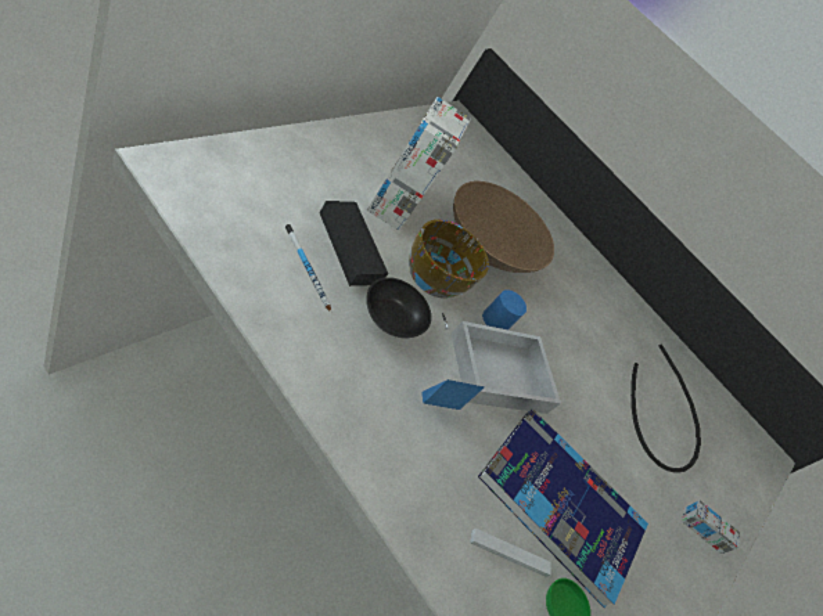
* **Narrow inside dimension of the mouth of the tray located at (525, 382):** 9.0 cm
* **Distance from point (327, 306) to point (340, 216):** 14.1 cm
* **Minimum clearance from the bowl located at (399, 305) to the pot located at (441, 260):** 2.5 cm
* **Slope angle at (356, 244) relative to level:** 0 degrees
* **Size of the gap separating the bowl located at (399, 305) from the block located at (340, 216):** 0.7 cm
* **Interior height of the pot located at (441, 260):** 5.3 cm
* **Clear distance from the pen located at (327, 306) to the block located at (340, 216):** 4.2 cm
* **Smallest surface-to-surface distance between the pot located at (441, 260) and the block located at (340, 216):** 4.5 cm
